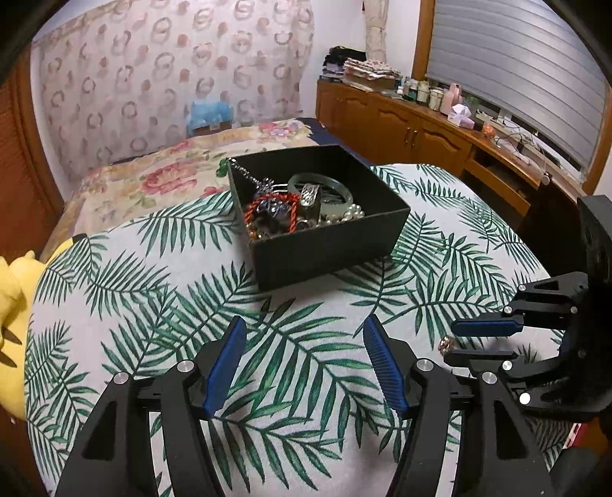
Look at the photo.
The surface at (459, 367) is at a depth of 14.4 centimeters.
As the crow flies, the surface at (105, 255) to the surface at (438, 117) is 149.1 centimeters.
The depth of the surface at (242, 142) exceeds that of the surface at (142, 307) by 88.6 centimeters.
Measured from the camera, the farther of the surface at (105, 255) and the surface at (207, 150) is the surface at (207, 150).
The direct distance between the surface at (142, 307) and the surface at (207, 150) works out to 106.8 centimeters.
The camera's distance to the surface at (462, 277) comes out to 20.4 centimeters.
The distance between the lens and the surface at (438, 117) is 99.4 centimeters.
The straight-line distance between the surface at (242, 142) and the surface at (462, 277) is 114.5 centimeters.
